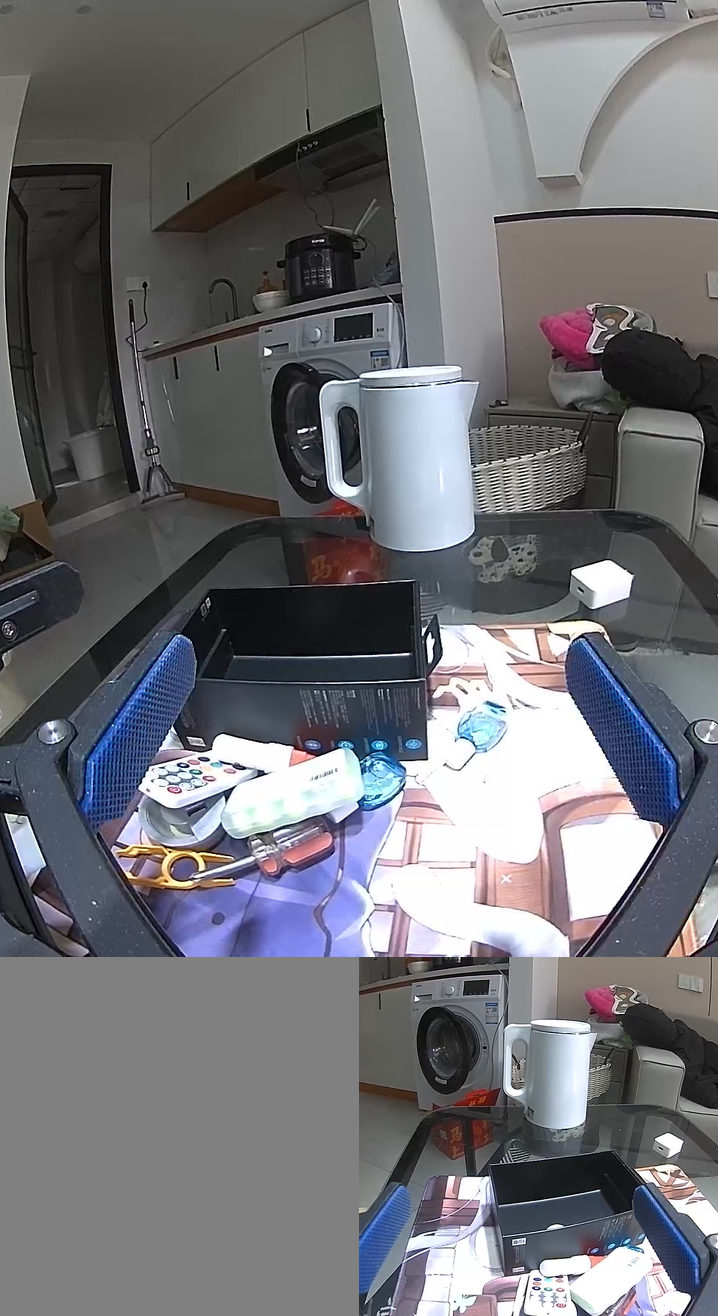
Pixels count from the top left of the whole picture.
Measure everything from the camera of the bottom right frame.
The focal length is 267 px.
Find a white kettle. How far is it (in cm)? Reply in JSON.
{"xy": [554, 1070], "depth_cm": 53.8}
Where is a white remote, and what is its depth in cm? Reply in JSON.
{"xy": [548, 1291], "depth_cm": 19.9}
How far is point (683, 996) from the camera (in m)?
1.361
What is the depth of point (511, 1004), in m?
1.255
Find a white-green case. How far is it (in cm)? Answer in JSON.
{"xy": [610, 1280], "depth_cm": 20.1}
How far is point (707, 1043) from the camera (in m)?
1.140
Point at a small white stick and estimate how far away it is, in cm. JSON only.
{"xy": [565, 1266], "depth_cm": 23.4}
